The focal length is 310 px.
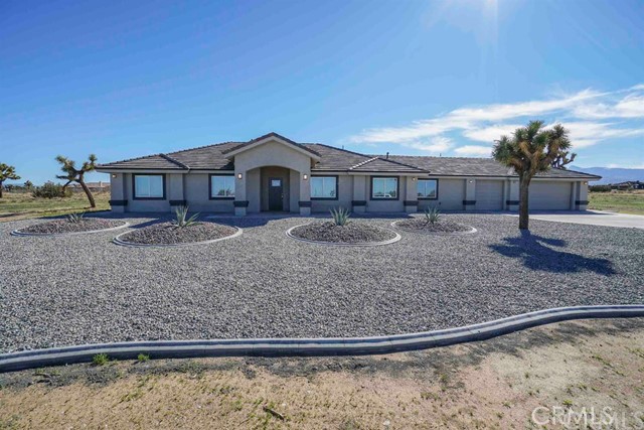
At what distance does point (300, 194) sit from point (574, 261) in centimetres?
1453

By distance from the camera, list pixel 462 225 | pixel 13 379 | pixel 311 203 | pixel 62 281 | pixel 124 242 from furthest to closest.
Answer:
1. pixel 311 203
2. pixel 462 225
3. pixel 124 242
4. pixel 62 281
5. pixel 13 379

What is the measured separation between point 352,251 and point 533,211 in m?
22.6

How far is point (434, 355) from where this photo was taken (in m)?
4.32

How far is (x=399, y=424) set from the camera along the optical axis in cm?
309

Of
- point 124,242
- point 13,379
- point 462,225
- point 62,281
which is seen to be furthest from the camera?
point 462,225

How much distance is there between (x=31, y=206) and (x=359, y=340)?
34.6 metres

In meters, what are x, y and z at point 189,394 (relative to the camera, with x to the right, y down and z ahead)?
(-1.47, 1.99, 3.49)

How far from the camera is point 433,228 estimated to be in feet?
48.3

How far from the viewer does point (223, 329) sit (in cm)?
489

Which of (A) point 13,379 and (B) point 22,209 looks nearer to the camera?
(A) point 13,379

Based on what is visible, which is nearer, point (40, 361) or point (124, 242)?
point (40, 361)

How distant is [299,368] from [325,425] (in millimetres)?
1003

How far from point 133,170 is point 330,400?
2191 cm

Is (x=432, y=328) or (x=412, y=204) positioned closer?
(x=432, y=328)

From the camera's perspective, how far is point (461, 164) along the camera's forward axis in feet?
94.4

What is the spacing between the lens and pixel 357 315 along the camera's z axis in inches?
215

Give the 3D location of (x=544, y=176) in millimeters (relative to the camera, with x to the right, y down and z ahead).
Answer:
(19025, -3264, 26828)

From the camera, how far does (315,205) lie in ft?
73.2

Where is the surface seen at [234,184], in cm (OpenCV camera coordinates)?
(-569, -197, 2053)

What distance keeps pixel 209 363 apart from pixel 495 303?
5191mm

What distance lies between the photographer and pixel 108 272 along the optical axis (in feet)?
25.7

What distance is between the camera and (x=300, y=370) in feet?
13.0
